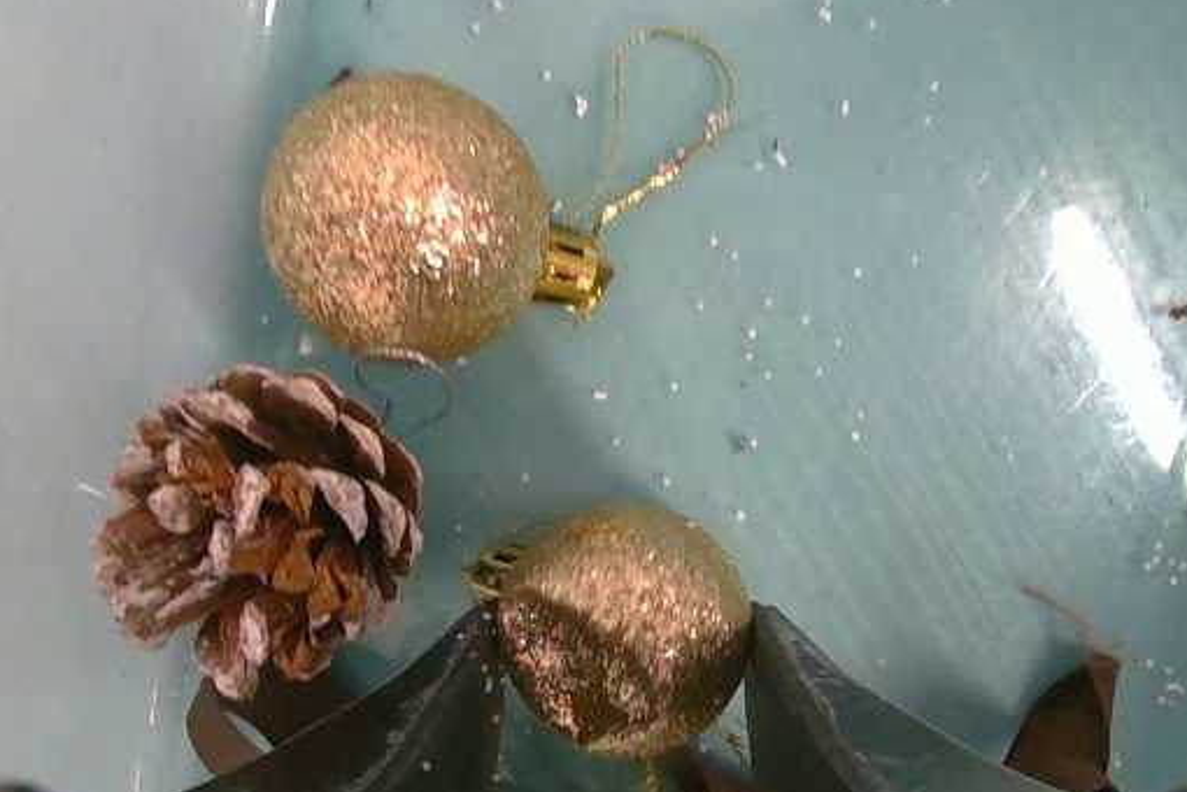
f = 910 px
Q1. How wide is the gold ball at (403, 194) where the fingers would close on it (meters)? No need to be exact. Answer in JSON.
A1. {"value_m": 0.04}

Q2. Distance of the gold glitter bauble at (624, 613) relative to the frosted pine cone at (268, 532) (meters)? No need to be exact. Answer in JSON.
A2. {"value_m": 0.05}

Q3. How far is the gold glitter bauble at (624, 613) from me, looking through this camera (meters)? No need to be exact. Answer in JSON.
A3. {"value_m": 0.12}

